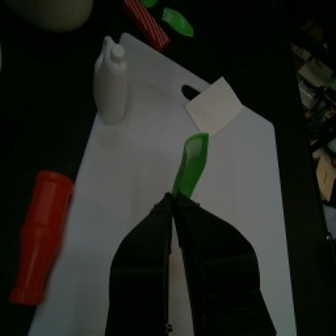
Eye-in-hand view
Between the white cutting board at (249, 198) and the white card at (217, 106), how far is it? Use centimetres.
11.3 centimetres.
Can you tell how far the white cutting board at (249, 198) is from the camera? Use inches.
11.3 inches.
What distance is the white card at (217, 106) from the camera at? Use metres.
0.314 metres.
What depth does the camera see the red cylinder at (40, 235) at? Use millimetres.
155 millimetres.
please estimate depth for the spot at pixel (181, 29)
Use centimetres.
33.2 centimetres.
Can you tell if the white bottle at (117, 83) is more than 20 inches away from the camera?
No.
